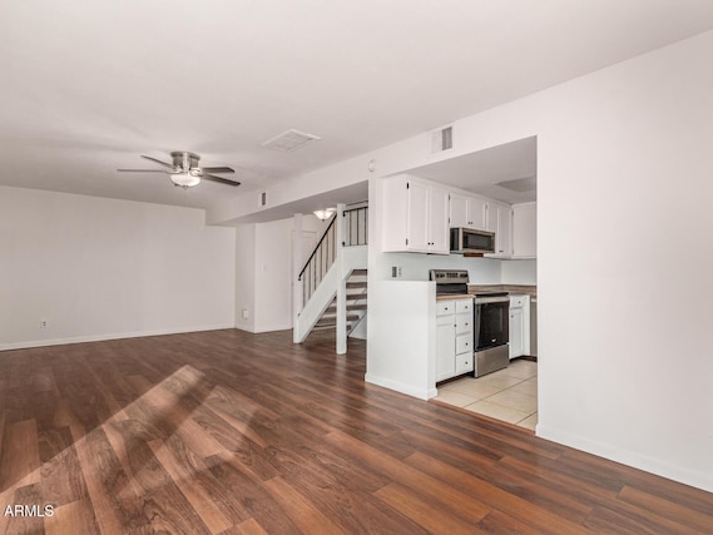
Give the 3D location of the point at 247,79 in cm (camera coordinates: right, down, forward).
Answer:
(-80, -138, 283)

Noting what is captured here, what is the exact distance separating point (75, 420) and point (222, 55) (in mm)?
3181

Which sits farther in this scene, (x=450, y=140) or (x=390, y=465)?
(x=450, y=140)

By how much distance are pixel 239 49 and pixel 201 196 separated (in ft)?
16.4

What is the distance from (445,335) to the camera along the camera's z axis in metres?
4.12

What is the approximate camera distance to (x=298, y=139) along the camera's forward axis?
4.02m

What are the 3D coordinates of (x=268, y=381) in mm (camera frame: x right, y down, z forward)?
(-1004, 1311, 4410)

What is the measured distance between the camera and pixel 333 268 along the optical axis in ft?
20.6

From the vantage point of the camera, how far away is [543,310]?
9.51 ft

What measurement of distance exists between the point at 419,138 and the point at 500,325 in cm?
266

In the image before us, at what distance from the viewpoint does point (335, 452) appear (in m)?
2.64

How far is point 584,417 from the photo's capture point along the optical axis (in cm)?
264

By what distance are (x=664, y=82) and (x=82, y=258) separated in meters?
8.36

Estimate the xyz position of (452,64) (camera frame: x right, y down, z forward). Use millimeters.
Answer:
(662, -1388, 2589)

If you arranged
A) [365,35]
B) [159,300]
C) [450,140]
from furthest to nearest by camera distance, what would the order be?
1. [159,300]
2. [450,140]
3. [365,35]

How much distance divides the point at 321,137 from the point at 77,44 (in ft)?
6.82

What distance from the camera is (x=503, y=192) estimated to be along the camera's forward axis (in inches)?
205

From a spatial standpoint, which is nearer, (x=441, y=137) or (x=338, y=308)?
(x=441, y=137)

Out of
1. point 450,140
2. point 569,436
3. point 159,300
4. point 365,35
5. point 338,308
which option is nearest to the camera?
point 365,35

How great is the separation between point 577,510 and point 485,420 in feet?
4.06

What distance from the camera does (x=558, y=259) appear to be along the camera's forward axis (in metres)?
2.82

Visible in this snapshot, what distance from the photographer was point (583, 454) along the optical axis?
257cm
